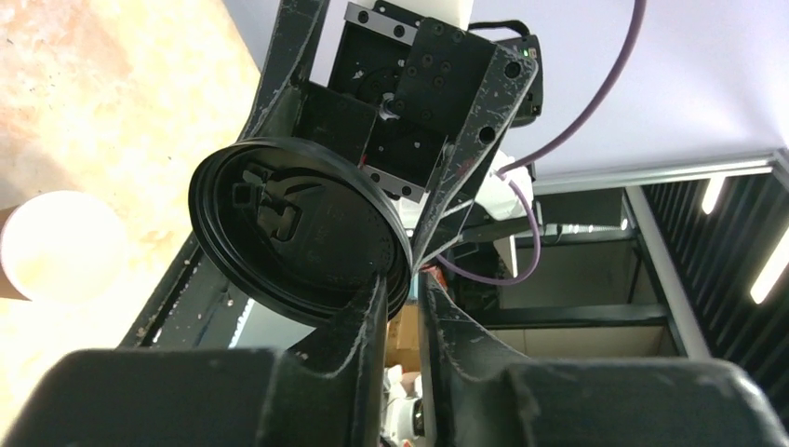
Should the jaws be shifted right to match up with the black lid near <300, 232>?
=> no
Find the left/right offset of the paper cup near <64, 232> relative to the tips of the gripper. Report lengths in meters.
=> Close to 0.269m left.
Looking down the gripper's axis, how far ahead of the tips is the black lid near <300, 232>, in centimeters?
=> 2.2cm from the fingertips.
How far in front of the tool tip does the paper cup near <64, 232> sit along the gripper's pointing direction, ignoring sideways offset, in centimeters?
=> Roughly 11.7cm ahead of the tips.
